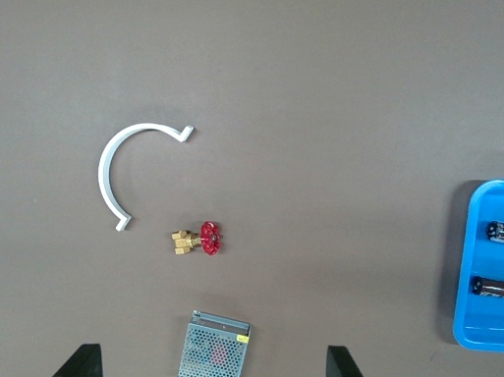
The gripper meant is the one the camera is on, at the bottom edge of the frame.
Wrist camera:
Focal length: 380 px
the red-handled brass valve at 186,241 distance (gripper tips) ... 44.0 cm
